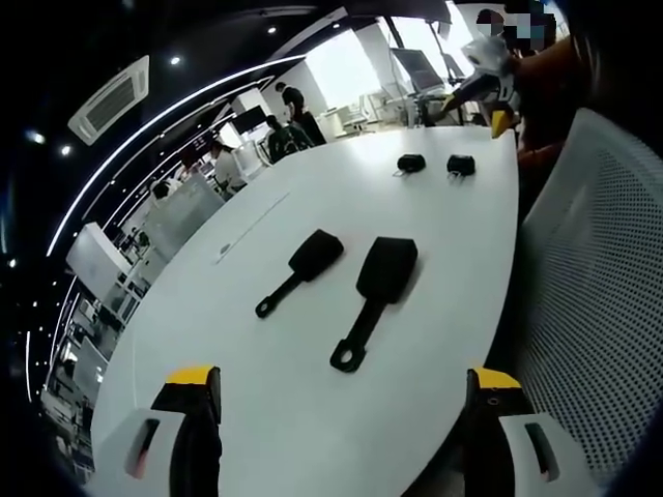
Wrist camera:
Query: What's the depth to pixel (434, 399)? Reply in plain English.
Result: From the viewpoint of this photo, pixel (434, 399) is 14.5 cm away.
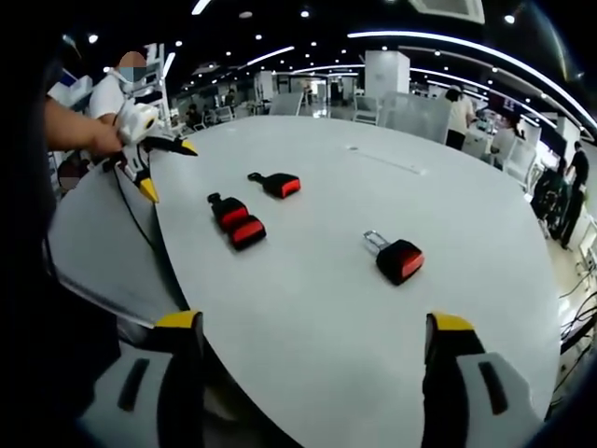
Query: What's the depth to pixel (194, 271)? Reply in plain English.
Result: From the viewpoint of this photo, pixel (194, 271) is 24.2 cm away.
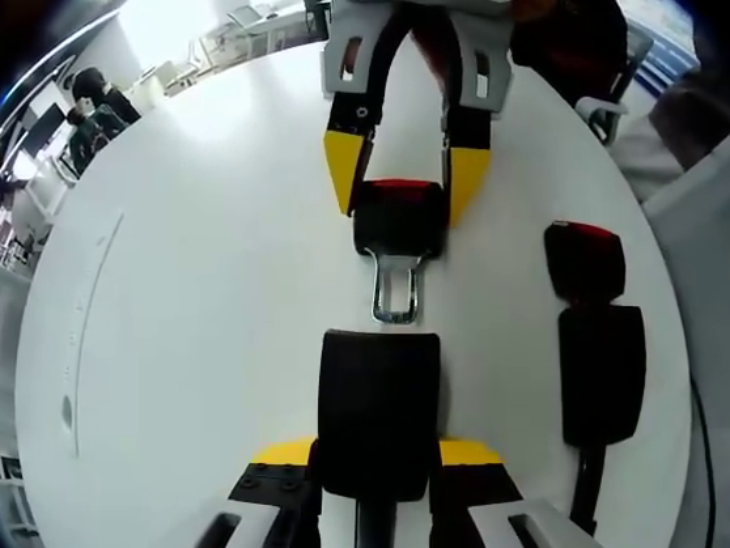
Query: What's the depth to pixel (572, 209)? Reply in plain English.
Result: From the viewpoint of this photo, pixel (572, 209) is 16.4 cm away.
